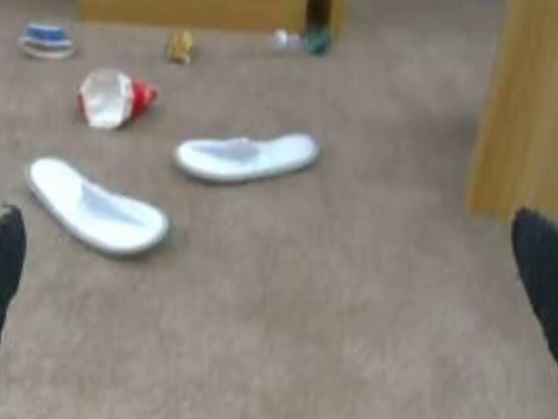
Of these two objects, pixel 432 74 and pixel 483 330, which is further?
pixel 432 74

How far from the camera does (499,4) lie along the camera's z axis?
1.992 meters

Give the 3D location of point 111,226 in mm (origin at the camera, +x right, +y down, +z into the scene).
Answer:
(-243, 19, 837)

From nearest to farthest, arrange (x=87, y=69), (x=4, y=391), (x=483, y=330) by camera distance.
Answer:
(x=4, y=391) → (x=483, y=330) → (x=87, y=69)

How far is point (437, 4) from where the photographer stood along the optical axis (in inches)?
75.41

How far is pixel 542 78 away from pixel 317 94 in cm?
49.7

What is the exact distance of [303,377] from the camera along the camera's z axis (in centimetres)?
71.8

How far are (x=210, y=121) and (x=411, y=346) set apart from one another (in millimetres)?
555

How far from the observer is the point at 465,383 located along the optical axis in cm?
74.7

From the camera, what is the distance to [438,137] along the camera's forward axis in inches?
48.56

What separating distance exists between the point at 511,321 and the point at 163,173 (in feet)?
1.857

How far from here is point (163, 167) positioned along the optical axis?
40.18 inches

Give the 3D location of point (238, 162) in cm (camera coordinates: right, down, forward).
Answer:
(-7.3, -6.0, 101.2)

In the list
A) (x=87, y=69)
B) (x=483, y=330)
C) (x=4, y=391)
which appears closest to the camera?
(x=4, y=391)

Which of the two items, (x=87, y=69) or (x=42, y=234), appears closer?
(x=42, y=234)

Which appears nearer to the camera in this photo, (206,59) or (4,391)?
(4,391)

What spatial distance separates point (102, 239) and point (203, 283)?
6.05 inches

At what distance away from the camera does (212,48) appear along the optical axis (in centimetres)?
143.7

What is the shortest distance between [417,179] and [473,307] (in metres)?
0.284

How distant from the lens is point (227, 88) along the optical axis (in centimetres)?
128.4

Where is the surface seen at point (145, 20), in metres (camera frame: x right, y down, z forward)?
(-0.343, -0.361, 1.491)

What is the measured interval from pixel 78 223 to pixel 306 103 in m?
0.587

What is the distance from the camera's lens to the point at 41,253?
0.815 meters
